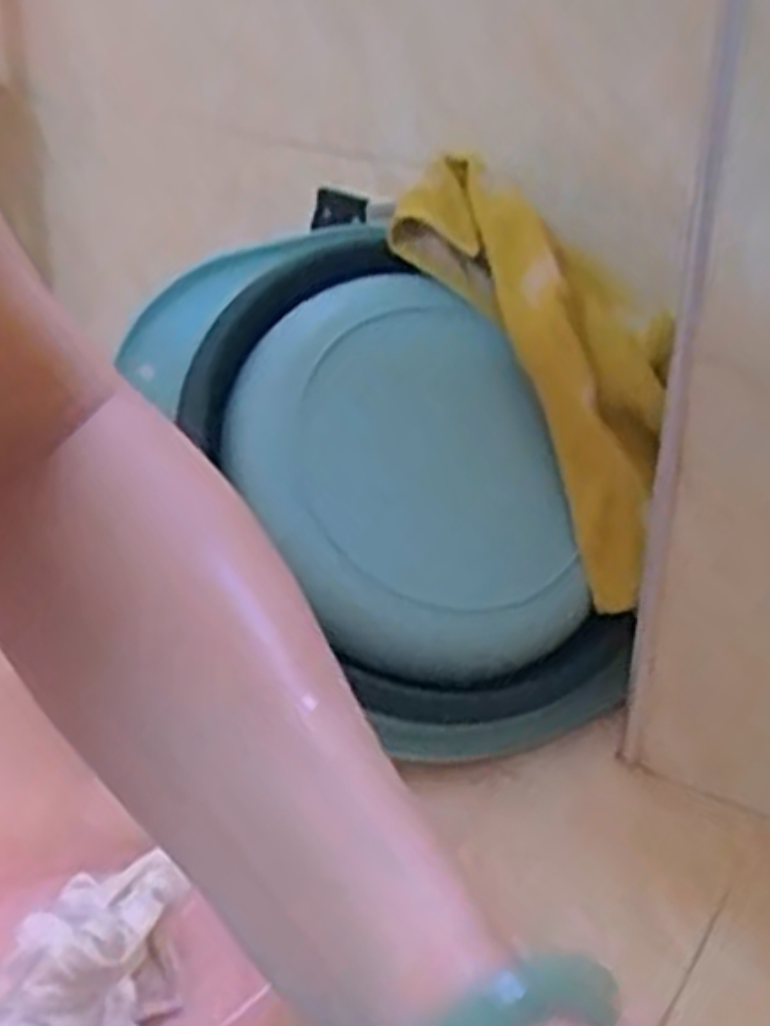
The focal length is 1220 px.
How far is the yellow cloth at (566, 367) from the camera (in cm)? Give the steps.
Endpoints: (403, 191), (636, 605)
Actual size ≈ 32.4 cm
Size in pixels = √((636 - 403)² + (605 - 191)²) = 475 px
Distance from the camera = focal length · actual size / size in pixels = 1220 · 32.4 / 475 = 83.2 cm
